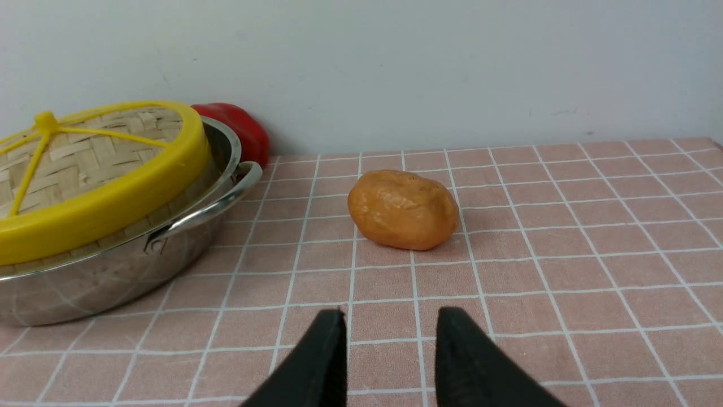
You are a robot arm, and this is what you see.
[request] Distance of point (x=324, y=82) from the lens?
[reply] Point (x=324, y=82) sits about 54.2 cm away.
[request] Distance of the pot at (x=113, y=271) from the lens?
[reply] The pot at (x=113, y=271) sits about 35.6 cm away.
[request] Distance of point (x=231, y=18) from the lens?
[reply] Point (x=231, y=18) sits about 50.9 cm away.
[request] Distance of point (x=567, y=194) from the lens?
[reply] Point (x=567, y=194) sits about 47.0 cm away.
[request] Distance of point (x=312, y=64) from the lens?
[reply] Point (x=312, y=64) sits about 53.2 cm away.
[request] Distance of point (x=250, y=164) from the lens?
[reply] Point (x=250, y=164) sits about 41.6 cm away.
